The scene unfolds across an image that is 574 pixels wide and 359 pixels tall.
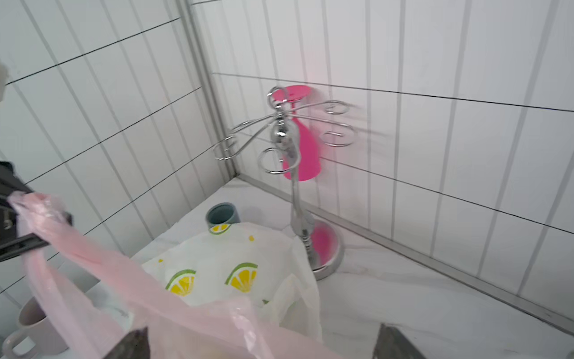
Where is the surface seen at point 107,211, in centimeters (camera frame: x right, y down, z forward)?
(-44.6, 7.4, 70.3)

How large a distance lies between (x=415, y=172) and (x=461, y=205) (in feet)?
0.274

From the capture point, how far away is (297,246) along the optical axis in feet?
1.976

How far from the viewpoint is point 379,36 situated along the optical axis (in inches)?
18.52

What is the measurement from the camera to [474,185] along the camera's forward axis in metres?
0.488

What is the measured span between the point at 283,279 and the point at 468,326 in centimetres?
31.0

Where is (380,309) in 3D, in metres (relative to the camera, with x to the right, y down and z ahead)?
(0.160, 0.212, 0.545)

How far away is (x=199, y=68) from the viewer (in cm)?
79.4

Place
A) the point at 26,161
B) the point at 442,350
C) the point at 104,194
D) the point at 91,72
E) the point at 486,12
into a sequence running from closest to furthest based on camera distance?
the point at 486,12 → the point at 442,350 → the point at 26,161 → the point at 91,72 → the point at 104,194

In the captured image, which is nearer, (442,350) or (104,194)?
(442,350)

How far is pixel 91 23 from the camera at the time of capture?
0.580 meters

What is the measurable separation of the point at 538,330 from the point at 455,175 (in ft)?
0.807

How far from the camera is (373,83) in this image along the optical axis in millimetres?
515

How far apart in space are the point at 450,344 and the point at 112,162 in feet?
2.463

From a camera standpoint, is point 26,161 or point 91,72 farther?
point 91,72

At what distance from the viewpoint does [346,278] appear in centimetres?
60.4

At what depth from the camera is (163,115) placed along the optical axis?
755mm
